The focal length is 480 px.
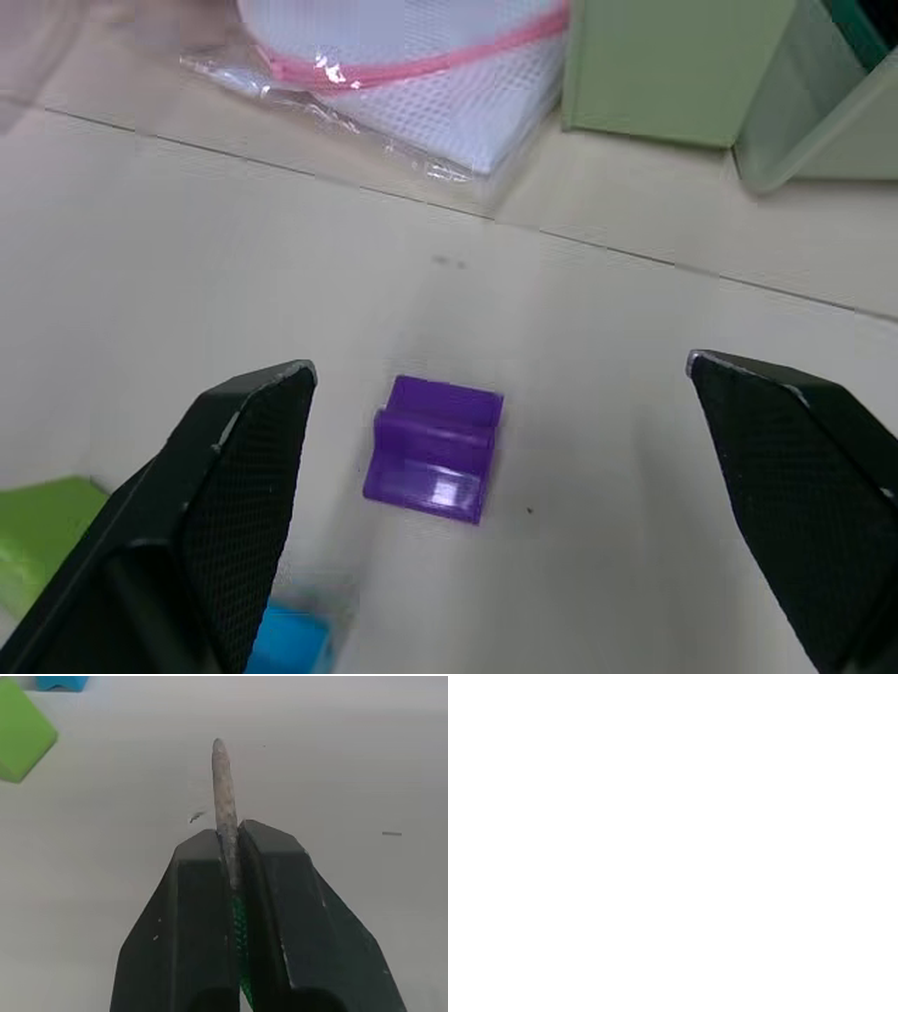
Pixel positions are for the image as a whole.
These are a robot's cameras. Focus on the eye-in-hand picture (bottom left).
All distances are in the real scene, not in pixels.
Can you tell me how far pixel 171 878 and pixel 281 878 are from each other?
0.017 meters

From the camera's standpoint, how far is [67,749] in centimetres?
19.3

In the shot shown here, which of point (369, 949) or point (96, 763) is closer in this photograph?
point (369, 949)

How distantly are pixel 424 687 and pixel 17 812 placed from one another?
178 millimetres

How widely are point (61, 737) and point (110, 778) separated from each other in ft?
0.119

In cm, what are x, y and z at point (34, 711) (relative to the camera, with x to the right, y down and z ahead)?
(-7.7, -5.3, 18.5)

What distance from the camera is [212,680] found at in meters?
0.218

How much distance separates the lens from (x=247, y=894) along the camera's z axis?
0.084 meters

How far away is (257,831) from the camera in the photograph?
90 mm

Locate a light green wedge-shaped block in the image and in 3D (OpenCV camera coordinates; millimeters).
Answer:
(2, 728), at (-85, -44, 175)

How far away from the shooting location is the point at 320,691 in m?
0.210

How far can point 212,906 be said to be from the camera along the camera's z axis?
69 millimetres

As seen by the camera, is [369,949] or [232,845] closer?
[369,949]

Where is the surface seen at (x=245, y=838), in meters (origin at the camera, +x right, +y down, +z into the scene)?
(0.004, -0.001, 0.090)

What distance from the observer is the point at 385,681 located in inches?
8.40

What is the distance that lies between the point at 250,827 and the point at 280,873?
1.9cm

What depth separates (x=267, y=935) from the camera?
2.72 inches

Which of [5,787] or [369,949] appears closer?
[369,949]
